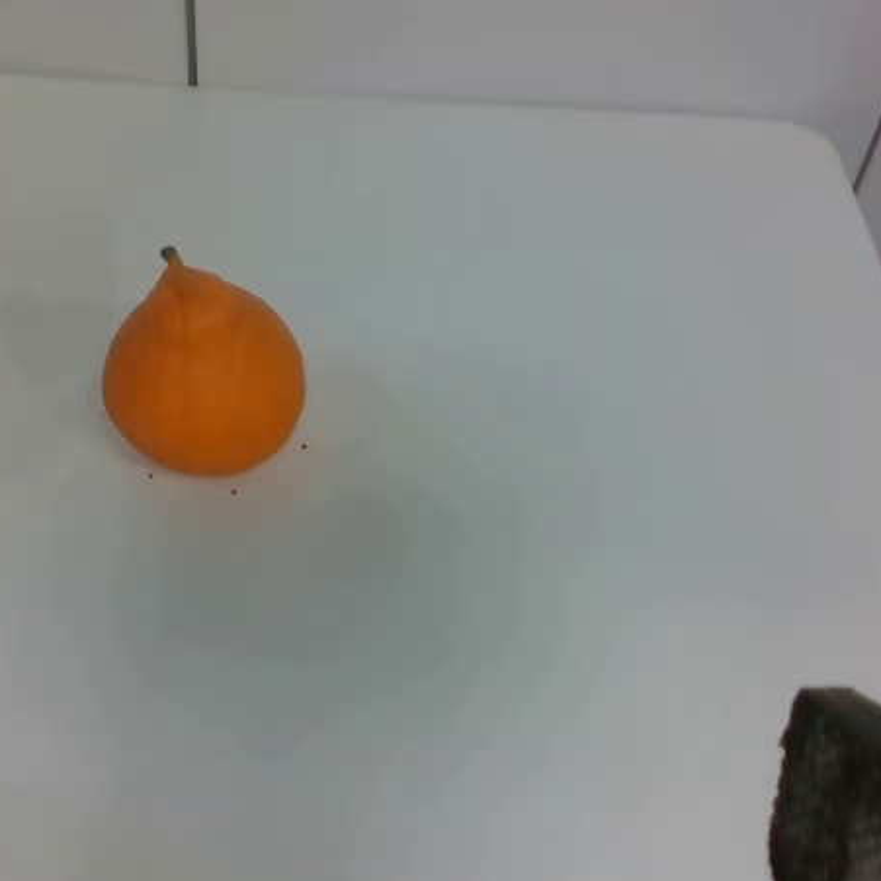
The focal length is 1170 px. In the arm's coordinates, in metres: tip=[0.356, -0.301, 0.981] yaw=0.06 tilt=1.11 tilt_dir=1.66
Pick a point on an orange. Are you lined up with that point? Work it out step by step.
Orange: pixel (206, 374)
Where the gripper would land if it went straight down: below the picture
Gap right in the picture: about -0.045 m
Gap up in the picture: about 0.267 m
Picture right, in the arm's axes = (cos(yaw), sin(yaw)) = (cos(0.06), sin(0.06)) = (0.998, 0.060)
Picture up, in the arm's axes = (-sin(yaw), cos(yaw)) = (-0.060, 0.998)
Move = gap right * picture right + gap up * picture up = -0.045 * (0.998, 0.060) + 0.267 * (-0.060, 0.998) = (-0.061, 0.264) m
Target = tip + move = (0.356, -0.301) + (-0.061, 0.264) = (0.295, -0.037) m
Distance to move = sqrt((-0.061)^2 + 0.264^2) = 0.271 m
Lined up (within 0.02 m)? 0.271 >= 0.02, so no
